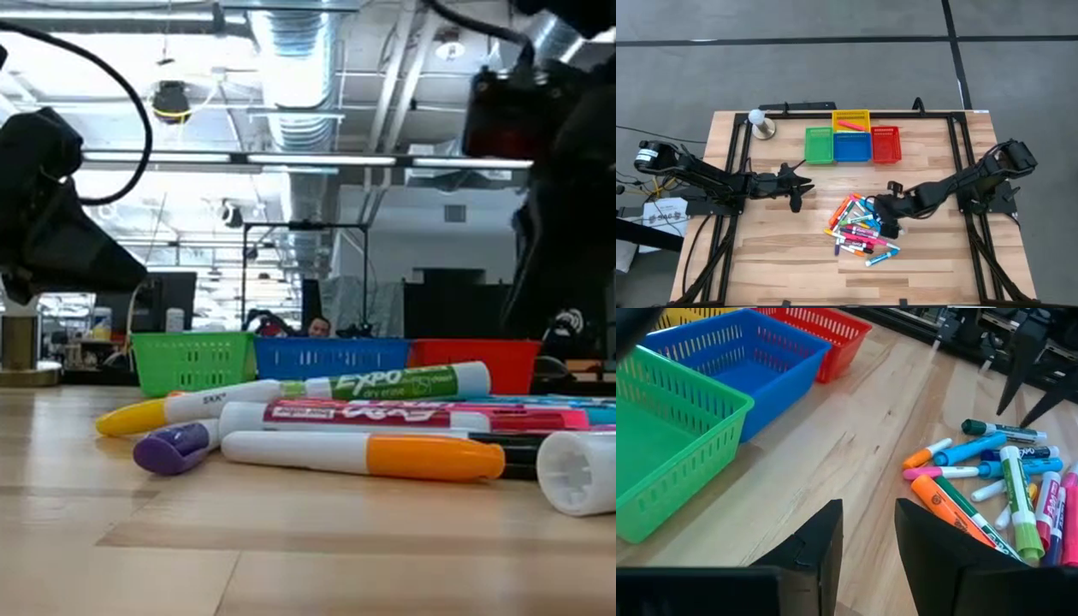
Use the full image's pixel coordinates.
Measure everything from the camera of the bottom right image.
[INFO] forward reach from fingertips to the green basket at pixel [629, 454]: 9.5 cm
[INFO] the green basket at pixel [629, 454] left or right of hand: Left
